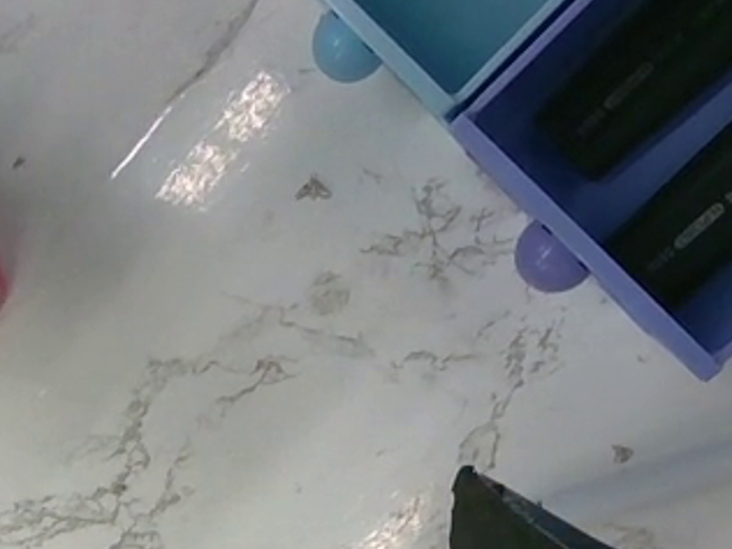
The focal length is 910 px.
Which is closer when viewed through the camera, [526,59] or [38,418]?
[526,59]

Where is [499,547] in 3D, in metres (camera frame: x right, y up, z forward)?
(0.018, -0.038, 0.126)

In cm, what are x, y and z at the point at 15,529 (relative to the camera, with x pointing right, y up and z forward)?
(-12.6, -9.1, 30.5)

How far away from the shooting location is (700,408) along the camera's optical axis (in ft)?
0.875

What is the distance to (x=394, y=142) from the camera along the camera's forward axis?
0.279 meters

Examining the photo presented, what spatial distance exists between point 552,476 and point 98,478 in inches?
5.85

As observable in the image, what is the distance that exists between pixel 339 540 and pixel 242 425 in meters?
0.048

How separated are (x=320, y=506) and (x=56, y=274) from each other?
118 millimetres

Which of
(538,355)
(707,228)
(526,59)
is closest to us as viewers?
(526,59)

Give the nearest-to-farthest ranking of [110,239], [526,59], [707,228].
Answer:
1. [526,59]
2. [707,228]
3. [110,239]

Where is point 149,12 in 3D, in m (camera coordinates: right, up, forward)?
(-0.069, 0.083, 0.290)

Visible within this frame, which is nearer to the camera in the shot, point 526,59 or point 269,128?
point 526,59

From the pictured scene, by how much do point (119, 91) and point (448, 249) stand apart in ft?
0.384

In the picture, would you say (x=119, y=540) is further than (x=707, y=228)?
Yes

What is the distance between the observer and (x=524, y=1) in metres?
0.268

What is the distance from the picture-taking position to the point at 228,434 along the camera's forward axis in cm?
29.0

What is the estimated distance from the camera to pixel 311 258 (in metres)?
0.284

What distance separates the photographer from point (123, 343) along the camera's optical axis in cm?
29.6

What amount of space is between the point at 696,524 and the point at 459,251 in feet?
0.335

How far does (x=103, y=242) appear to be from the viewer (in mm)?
296

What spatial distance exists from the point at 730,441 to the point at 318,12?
6.70 inches

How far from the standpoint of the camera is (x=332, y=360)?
0.284m

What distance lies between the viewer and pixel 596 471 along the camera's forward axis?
0.272 m
